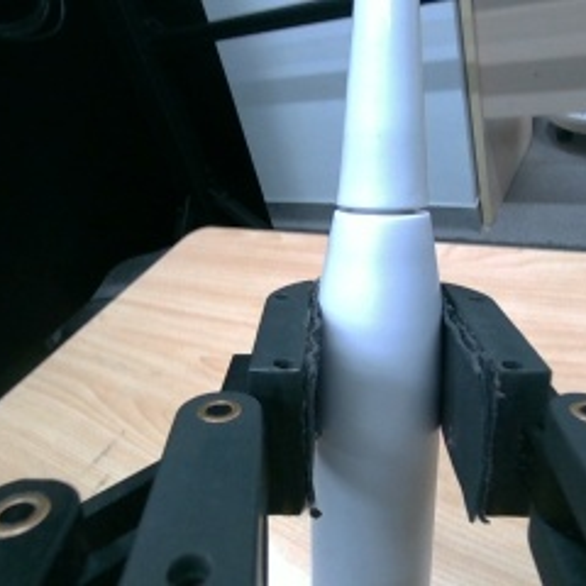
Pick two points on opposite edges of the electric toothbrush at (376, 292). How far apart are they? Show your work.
True size ≈ 2.2 cm
Edge pixels: (318, 291), (440, 295)
Size in the image = √((440 − 318)² + (295 − 291)²) = 122 px
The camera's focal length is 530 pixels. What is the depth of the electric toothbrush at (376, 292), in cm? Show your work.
Distance from the camera = focal length × true size ÷ size in the image = 530 × 2.2 ÷ 122 = 9.6 cm
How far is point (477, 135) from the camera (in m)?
1.36
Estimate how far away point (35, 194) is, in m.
1.08
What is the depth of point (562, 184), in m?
1.55
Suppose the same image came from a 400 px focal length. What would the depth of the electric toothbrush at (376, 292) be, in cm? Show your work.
Distance from the camera = focal length × true size ÷ size in the image = 400 × 2.2 ÷ 122 = 7.2 cm
